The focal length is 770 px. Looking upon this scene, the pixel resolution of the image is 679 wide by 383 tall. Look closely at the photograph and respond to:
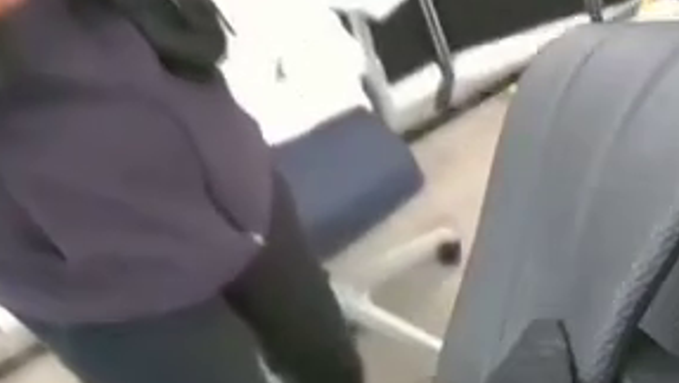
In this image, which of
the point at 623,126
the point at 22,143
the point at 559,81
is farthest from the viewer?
the point at 22,143

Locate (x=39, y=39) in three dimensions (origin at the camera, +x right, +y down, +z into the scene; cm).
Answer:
(-22.5, -11.7, 65.3)

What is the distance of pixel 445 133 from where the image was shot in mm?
2546

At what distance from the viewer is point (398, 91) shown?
2683 millimetres

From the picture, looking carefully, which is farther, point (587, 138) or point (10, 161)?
point (10, 161)

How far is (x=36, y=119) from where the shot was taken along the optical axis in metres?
0.675

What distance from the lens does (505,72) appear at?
2580mm

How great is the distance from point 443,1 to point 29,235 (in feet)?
6.766

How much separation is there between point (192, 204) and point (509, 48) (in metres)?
2.042

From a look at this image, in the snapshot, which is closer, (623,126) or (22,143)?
(623,126)

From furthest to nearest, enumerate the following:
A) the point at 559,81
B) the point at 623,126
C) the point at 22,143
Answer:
the point at 22,143
the point at 559,81
the point at 623,126

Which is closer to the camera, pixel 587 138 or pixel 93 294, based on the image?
pixel 587 138

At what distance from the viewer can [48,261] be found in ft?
2.435

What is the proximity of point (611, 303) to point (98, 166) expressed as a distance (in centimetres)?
67.3

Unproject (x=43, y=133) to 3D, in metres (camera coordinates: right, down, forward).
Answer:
(-0.233, -0.046, 0.683)

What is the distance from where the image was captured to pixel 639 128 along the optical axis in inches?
3.85

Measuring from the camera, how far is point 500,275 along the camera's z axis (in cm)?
13.0

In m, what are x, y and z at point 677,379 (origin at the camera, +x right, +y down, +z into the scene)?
(0.036, 0.020, 0.075)

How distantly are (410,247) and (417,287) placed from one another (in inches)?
4.39

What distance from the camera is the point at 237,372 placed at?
939 mm

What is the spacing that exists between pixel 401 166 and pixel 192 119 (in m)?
0.752

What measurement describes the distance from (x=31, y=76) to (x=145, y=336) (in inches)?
11.98

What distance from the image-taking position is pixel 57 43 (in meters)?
0.663
